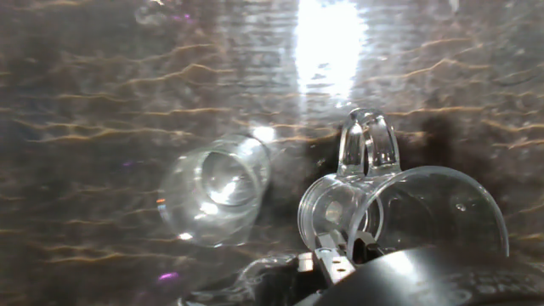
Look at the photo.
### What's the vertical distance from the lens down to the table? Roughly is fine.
41 centimeters

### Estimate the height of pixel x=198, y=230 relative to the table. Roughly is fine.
10 centimeters

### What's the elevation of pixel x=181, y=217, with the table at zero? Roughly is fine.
10 centimeters

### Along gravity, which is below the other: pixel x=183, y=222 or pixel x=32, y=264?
pixel x=32, y=264

